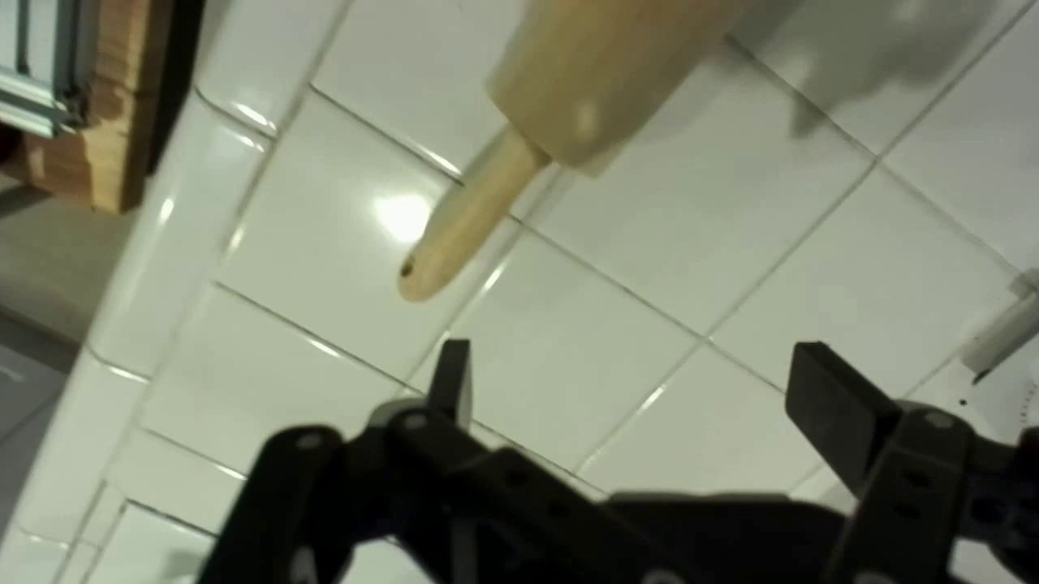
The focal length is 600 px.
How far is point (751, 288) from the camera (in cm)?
29.1
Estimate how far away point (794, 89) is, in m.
0.250
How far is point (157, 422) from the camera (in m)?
0.328
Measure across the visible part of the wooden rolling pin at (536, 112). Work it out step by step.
Real size ~ 5.0 cm
Endpoints: (493, 73), (600, 170)
Size in the image = sqrt((600 - 493)**2 + (170 - 73)**2) = 144 px
